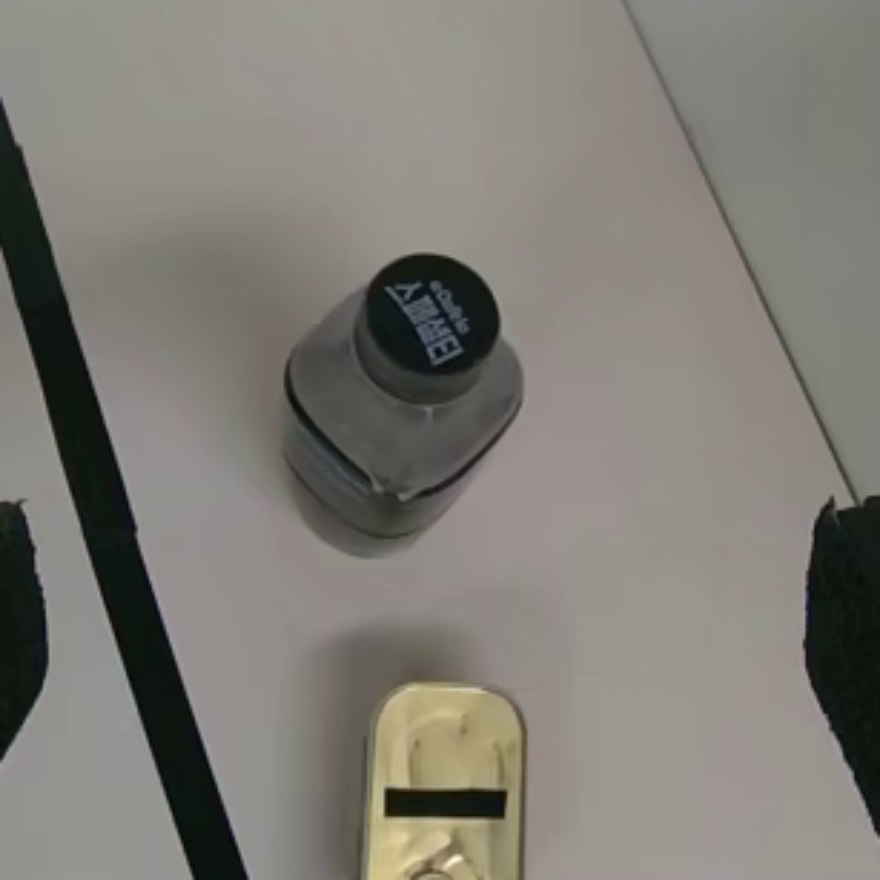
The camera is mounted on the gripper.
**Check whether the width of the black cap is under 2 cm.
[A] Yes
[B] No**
B

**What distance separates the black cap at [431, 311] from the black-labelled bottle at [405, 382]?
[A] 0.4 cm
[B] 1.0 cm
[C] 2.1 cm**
C

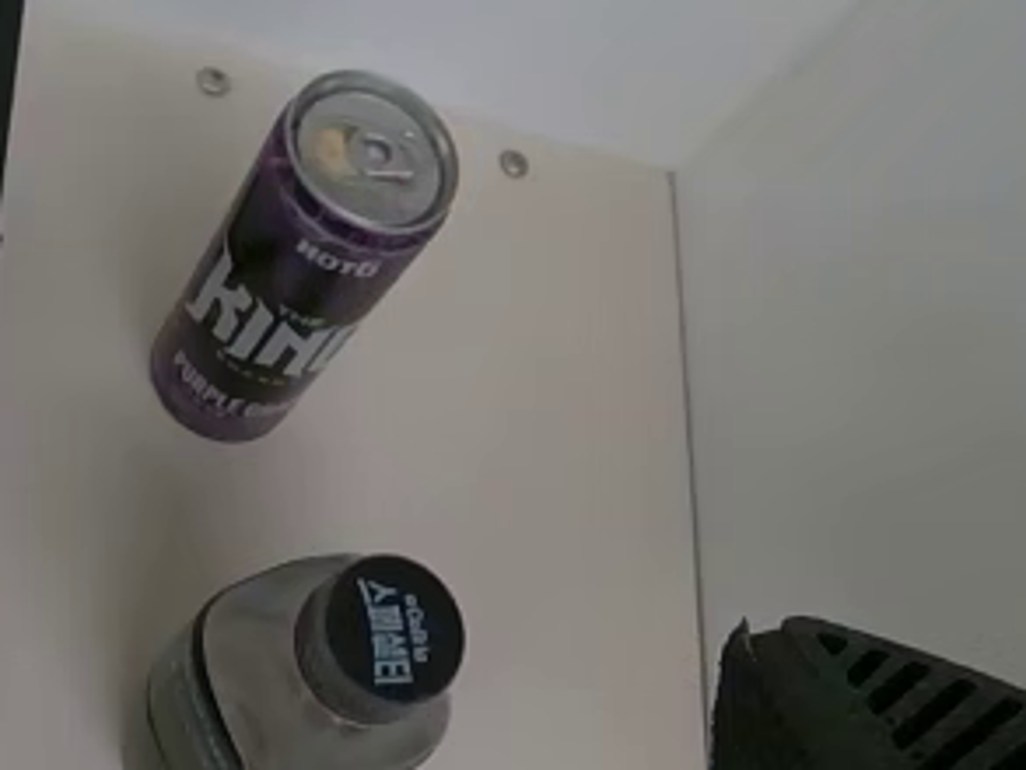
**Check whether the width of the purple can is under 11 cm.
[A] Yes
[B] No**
A

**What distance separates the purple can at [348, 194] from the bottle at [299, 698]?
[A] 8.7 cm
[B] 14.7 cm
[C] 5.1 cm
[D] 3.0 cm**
B

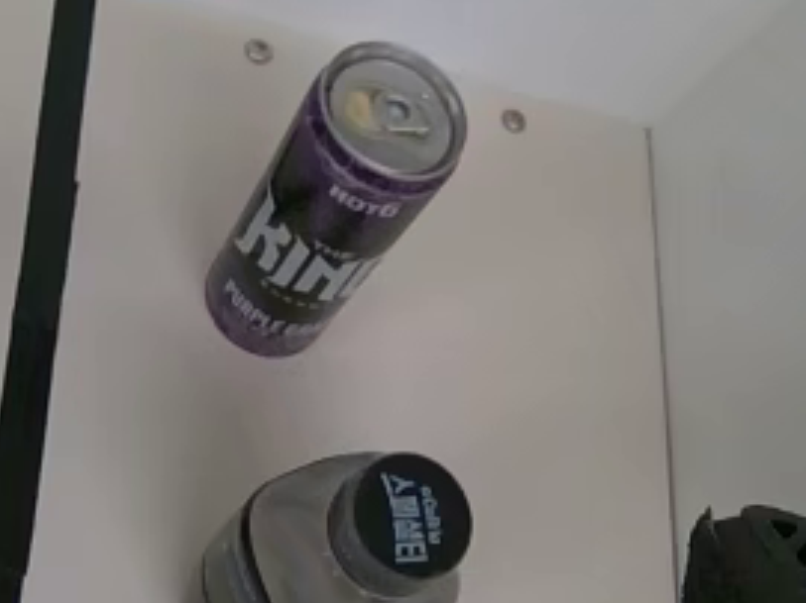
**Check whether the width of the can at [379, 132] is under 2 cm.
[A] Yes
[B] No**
B

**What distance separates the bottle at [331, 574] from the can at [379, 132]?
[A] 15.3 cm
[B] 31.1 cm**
A

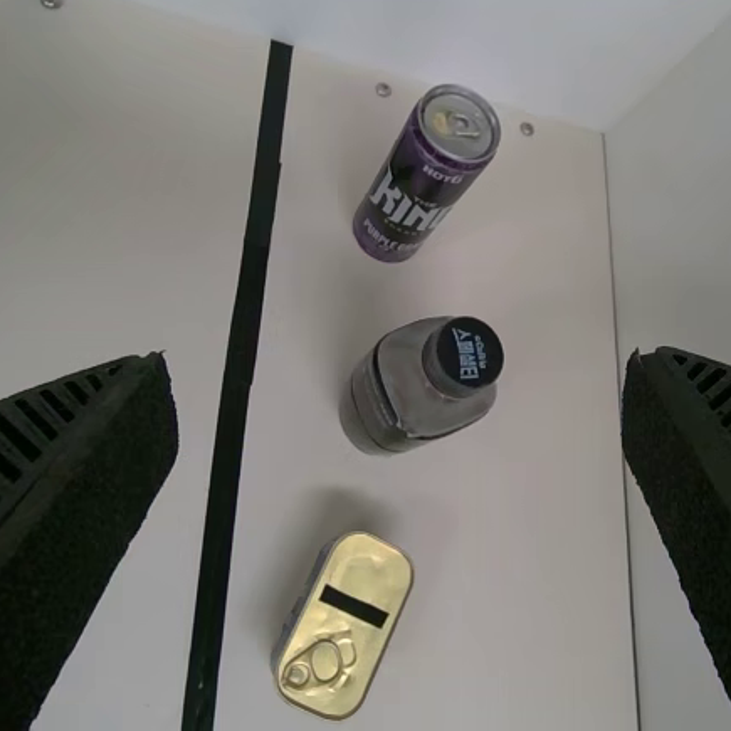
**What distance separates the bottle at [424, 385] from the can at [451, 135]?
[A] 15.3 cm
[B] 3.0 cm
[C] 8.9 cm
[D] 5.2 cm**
A

